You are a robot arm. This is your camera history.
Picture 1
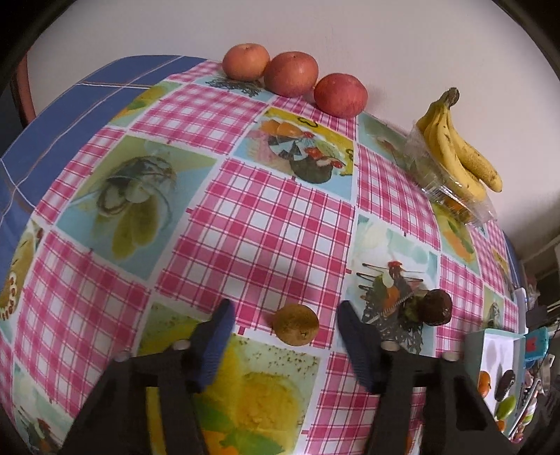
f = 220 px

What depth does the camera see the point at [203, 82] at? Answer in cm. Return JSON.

{"value_cm": 21.8}

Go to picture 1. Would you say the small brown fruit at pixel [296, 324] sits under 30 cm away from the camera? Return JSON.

{"value": true}

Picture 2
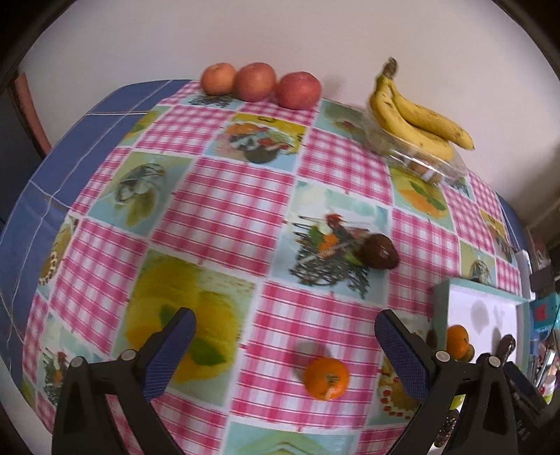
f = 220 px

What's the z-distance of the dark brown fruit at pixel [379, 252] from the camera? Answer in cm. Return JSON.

{"value_cm": 18.2}

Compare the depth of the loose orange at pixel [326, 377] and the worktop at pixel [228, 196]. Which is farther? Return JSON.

{"value": "worktop"}

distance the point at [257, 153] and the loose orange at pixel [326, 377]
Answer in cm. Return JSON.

{"value_cm": 24.4}

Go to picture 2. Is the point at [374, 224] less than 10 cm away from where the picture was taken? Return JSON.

{"value": false}

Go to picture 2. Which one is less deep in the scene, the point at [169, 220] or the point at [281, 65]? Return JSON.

{"value": "point at [169, 220]"}

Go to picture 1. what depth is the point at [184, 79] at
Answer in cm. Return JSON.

{"value_cm": 21.3}

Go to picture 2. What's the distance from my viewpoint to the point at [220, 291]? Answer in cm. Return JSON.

{"value_cm": 17.5}

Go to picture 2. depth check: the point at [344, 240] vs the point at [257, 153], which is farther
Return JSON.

{"value": "point at [257, 153]"}

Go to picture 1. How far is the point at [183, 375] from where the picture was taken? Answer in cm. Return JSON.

{"value_cm": 5.8}

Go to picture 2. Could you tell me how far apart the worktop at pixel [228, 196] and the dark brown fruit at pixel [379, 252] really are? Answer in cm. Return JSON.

{"value_cm": 16.0}

